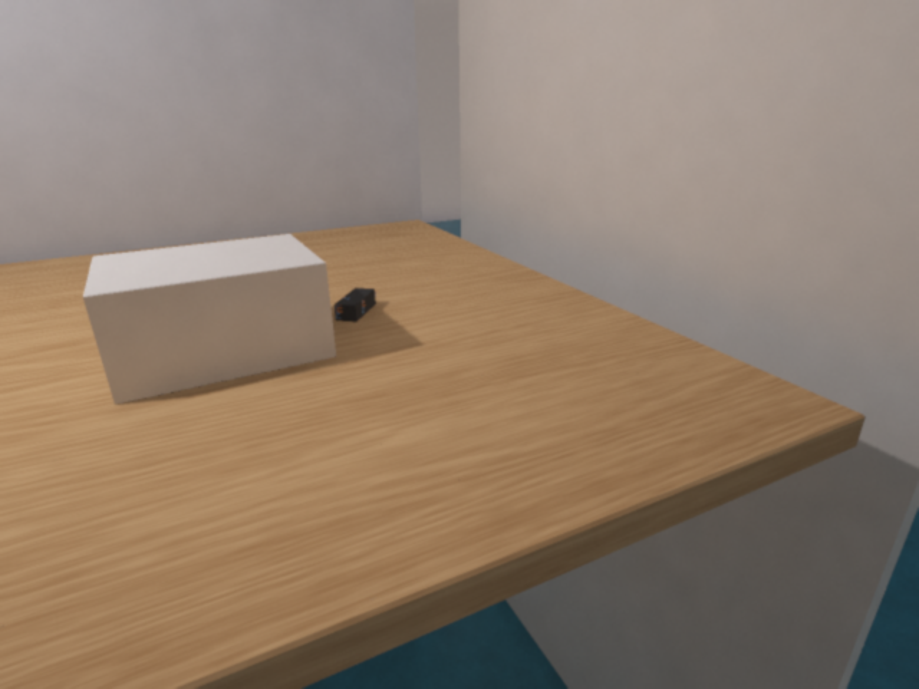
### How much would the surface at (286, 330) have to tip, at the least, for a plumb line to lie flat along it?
0°.

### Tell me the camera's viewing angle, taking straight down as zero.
66°.

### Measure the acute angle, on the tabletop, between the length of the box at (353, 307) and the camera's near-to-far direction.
13°.

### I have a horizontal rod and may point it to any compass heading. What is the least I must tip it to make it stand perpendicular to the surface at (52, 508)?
90°.

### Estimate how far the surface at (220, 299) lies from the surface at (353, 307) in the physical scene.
6.4 inches.

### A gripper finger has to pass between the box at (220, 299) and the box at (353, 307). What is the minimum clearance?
1.1 inches.

